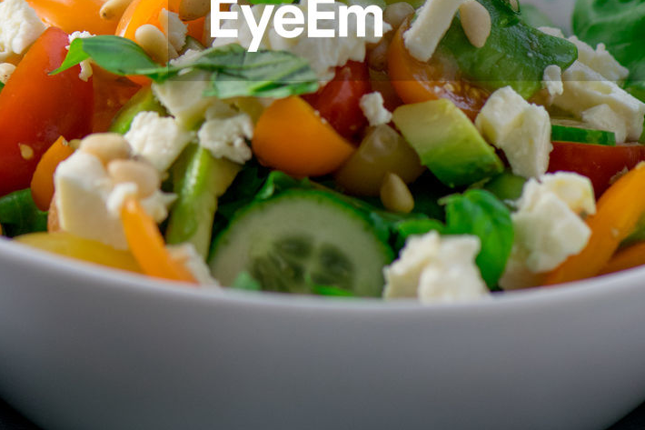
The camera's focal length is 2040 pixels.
the cucumber slice located at (301,245) depth estimate: 43 centimetres.
the cucumber slice located at (301,245) length estimate: 4 centimetres.
the green leafy garnish located at (213,62) long side: 6 centimetres.
